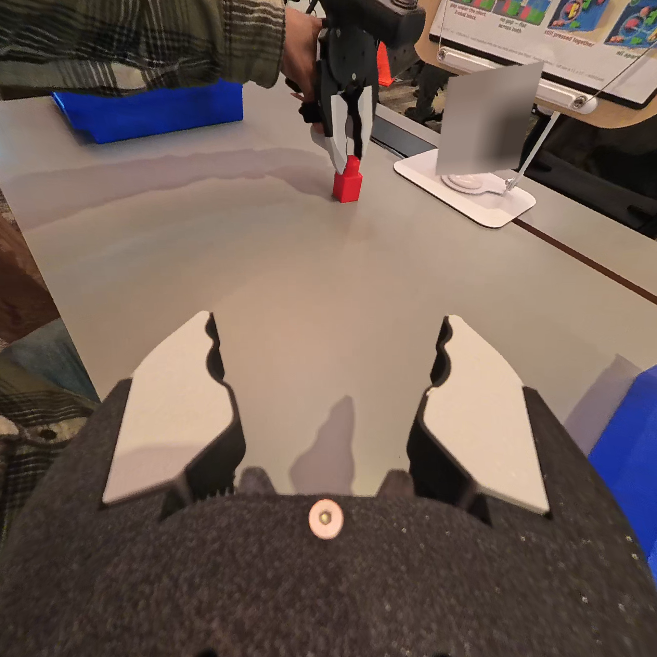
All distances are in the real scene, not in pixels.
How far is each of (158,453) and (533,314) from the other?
0.401m

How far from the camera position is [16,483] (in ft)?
0.720

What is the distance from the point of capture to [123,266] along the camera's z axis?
0.312 metres

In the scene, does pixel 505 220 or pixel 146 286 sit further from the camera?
pixel 505 220

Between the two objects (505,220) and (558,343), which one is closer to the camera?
(558,343)

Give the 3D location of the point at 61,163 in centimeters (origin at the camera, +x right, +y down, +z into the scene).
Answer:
(-39.8, -24.6, 41.1)

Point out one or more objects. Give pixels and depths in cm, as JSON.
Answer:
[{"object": "grey bench", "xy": [320, 270], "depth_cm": 34.2}, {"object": "blue bin", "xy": [149, 110], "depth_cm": 45.6}]

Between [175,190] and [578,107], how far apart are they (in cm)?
52.6

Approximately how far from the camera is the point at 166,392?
0.258 feet

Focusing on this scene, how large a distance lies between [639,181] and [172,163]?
1293 millimetres

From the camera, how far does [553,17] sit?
0.314 m

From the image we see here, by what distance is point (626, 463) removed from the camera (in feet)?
0.627

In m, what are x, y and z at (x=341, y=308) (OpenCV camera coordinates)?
(0.014, -0.022, 0.311)

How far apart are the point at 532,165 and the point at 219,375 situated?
1.367m

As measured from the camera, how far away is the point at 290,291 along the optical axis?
0.318m

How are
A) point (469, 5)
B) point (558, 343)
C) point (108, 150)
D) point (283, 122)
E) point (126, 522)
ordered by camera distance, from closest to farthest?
1. point (126, 522)
2. point (558, 343)
3. point (469, 5)
4. point (108, 150)
5. point (283, 122)

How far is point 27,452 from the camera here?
0.237m

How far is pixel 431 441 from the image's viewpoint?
0.067 m
